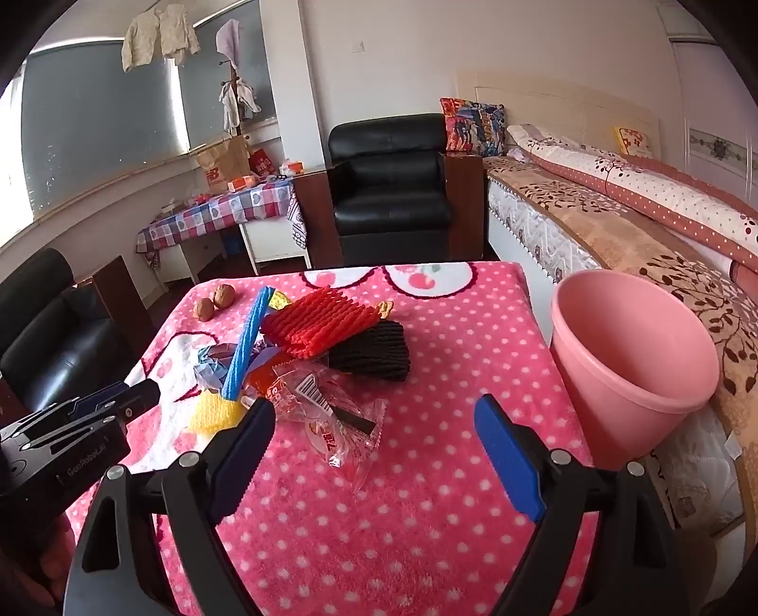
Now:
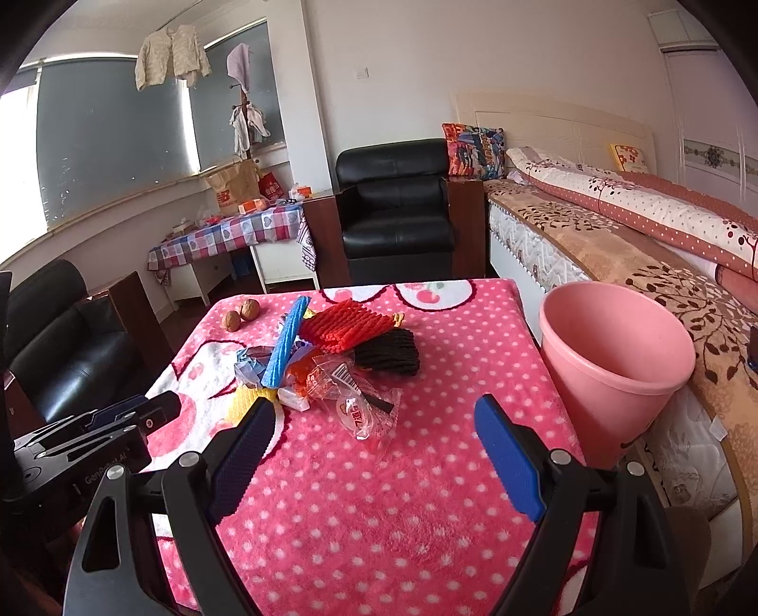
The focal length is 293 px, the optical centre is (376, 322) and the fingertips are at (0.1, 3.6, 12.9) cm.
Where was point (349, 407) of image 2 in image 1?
[320, 427]
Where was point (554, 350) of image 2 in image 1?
[570, 354]
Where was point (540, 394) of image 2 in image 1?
[553, 409]
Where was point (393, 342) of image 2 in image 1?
[378, 339]
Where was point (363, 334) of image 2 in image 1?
[339, 332]
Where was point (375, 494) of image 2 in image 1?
[352, 532]
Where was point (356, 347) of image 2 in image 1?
[330, 349]
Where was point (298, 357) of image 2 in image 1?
[261, 362]
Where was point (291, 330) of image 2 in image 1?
[250, 330]
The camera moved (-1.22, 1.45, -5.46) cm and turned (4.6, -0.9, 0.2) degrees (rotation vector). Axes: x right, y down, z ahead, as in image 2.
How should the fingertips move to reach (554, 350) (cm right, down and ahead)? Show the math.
Same point in image 1: (570, 354)
Lens distortion: significant, but it mostly cancels in the depth
Without the rotation = (570, 354) rotated by (-4.6, 0.9, -0.2) degrees = (579, 378)
Parallax in y = 378 - 350 = 28 px
Pixels from centre = 378 - 322 = 56 px
Depth = (focal length * move down - pixels from centre * move ahead) / parallax = (293 * 1.45 - 56 * (-5.46)) / 28 = (424.85 - (-305.76)) / 28 = 730.61 / 28 = 26.1 cm
Right of the camera ≈ 18.3 cm
Down from the camera ≈ 2.9 cm
Offset = (right, down, depth) - fingertips = (18.3, 2.9, 26.1) - (0.1, 3.6, 12.9) = (18.2, -0.7, 13.2) cm
Between the fingers? no
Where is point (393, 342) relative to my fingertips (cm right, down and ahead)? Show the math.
Same point in image 1: (378, 339)
Lens distortion: small
Without the rotation = (378, 339) rotated by (-4.6, 0.9, -0.2) degrees = (383, 363)
Parallax in y = 363 - 342 = 21 px
Pixels from centre = 363 - 322 = 41 px
Depth = (focal length * move down - pixels from centre * move ahead) / parallax = (293 * 1.45 - 41 * (-5.46)) / 21 = (424.85 - (-223.86)) / 21 = 648.71 / 21 = 30.9 cm
Right of the camera = (x - centre x) * depth / focal length = (393 - 376) * 30.9 / 293 = 1.8 cm
Down from the camera = (y - centre y) * depth / focal length = (342 - 322) * 30.9 / 293 = 2.1 cm
Offset = (right, down, depth) - fingertips = (1.8, 2.1, 30.9) - (0.1, 3.6, 12.9) = (1.7, -1.5, 18.0) cm
Between the fingers? no
